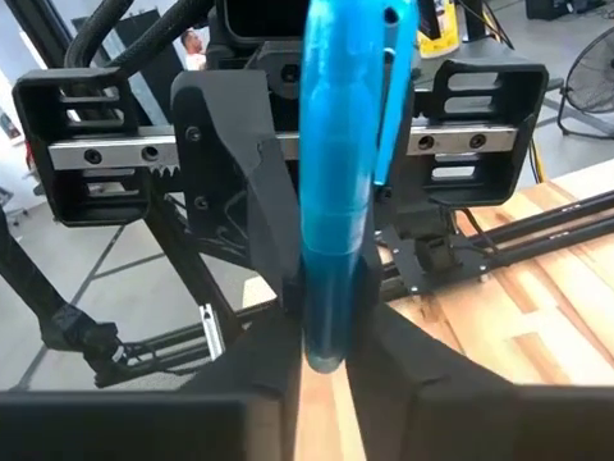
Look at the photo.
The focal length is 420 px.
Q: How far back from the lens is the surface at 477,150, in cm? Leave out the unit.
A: 16.4
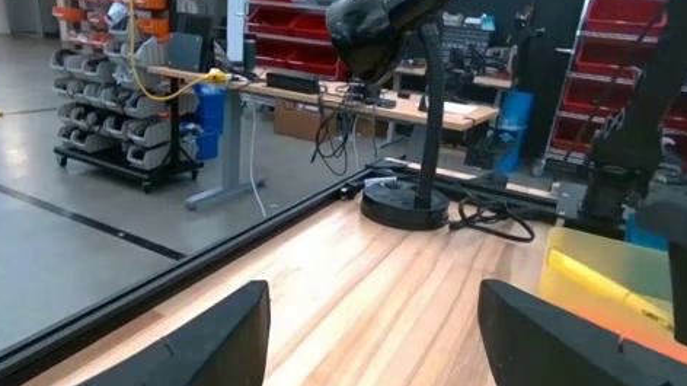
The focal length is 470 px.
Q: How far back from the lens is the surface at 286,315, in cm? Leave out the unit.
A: 41.4
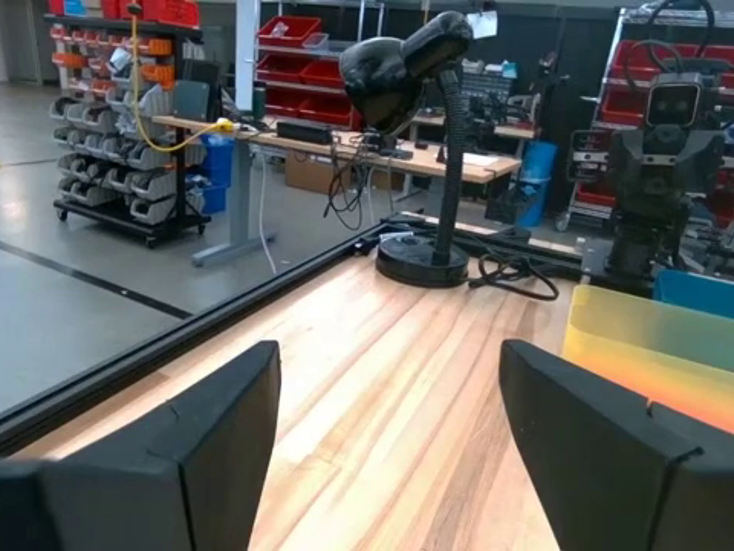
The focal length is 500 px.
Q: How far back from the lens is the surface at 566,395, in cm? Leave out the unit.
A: 8.1
